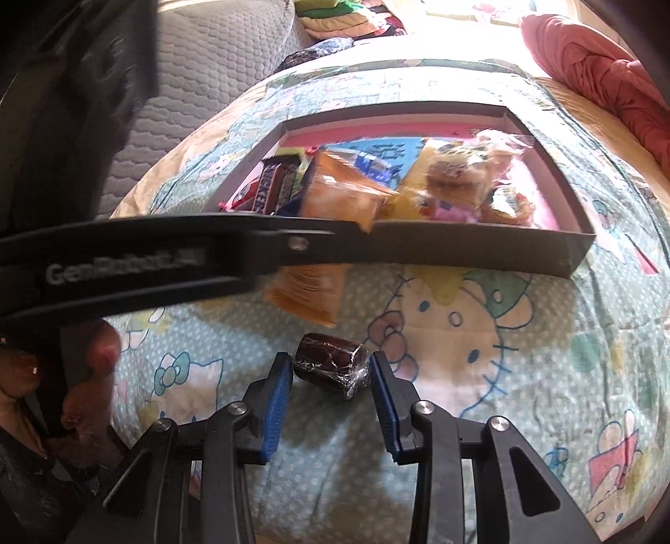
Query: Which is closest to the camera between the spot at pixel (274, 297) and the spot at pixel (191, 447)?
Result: The spot at pixel (191, 447)
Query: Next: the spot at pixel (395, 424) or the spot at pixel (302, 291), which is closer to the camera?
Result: The spot at pixel (395, 424)
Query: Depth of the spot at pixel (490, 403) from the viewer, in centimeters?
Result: 9.7 centimetres
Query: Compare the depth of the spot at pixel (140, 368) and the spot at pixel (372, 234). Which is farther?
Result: The spot at pixel (140, 368)
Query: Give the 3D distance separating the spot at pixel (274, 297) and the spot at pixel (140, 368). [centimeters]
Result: 14.7 centimetres
